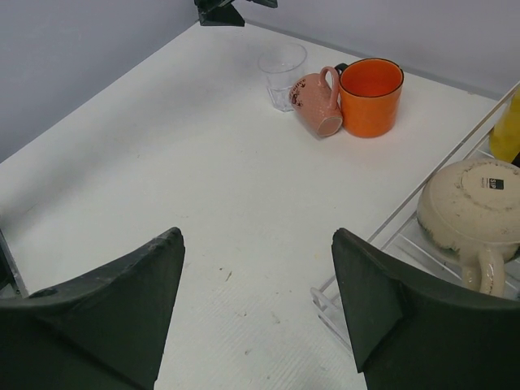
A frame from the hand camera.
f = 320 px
<question>Is the dish rack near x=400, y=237 inside 5 inches of the manipulator's finger tips? Reply YES or NO.</question>
<answer>NO</answer>
<question>The pink squarish mug near x=313, y=99 sideways from the fingers: how far (inches)?</question>
<answer>right by 3.2 inches</answer>
<question>How far must I translate sideways so my jaws align with the cream mug near x=468, y=209 (inches)?</question>
<answer>right by 7.0 inches</answer>
<question>Along the gripper's forward direction, how far do the fingertips have left to the cream mug near x=468, y=209 (inches)?</question>
<answer>approx. 3.2 inches</answer>
<question>Give the along-axis distance from the fingertip plane to the pink squarish mug near x=313, y=99. Use inches.</question>
<answer>approx. 13.7 inches</answer>
